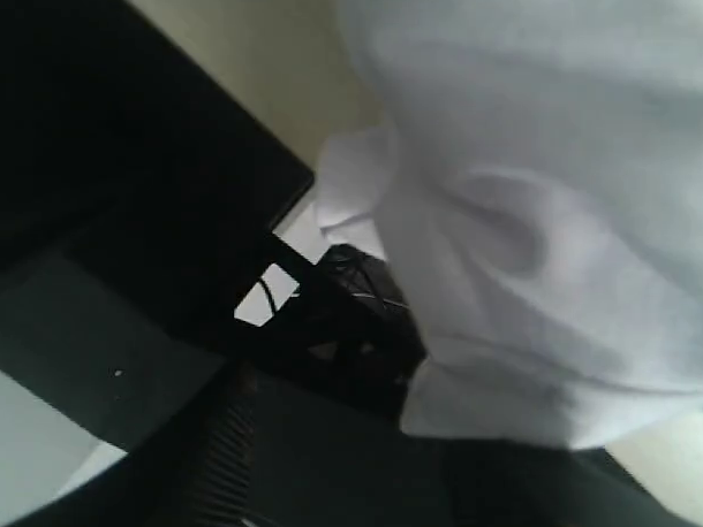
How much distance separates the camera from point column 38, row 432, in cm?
Depth: 34.2 cm.
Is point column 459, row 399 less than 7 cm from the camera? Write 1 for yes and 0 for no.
0
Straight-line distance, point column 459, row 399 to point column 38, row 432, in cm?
My estimate is 32.3 cm.
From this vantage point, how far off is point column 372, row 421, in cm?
About 25.6 cm from the camera.
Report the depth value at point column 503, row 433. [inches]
The camera is 3.5 in from point column 503, row 433.
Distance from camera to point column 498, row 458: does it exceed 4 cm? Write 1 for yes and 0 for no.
1
